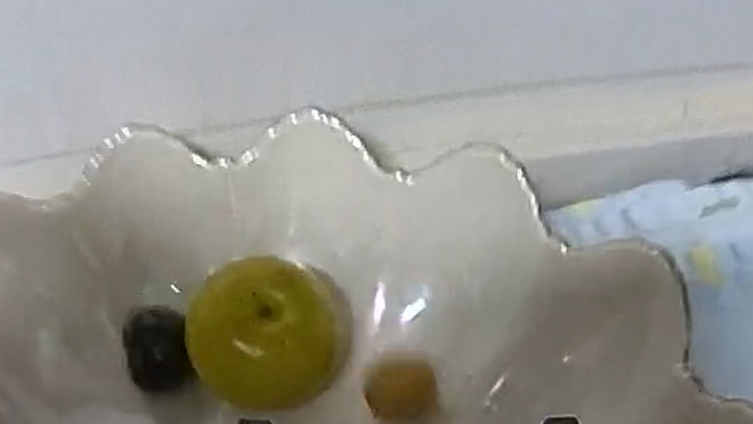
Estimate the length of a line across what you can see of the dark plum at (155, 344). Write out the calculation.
True size ≈ 2.9 cm
Endpoints: (148, 307), (166, 394)
Size in the image = √((166 - 148)² + (394 - 307)²) = 89 px
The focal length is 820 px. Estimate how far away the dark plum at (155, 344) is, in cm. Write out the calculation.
Distance = focal length · true size / size in the image = 820 · 2.9 / 89 = 26.7 cm
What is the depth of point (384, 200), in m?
0.260
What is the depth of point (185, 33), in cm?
26.2
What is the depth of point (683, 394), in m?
0.195
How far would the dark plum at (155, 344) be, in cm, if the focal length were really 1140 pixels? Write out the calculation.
Distance = focal length · true size / size in the image = 1140 · 2.9 / 89 = 37.1 cm
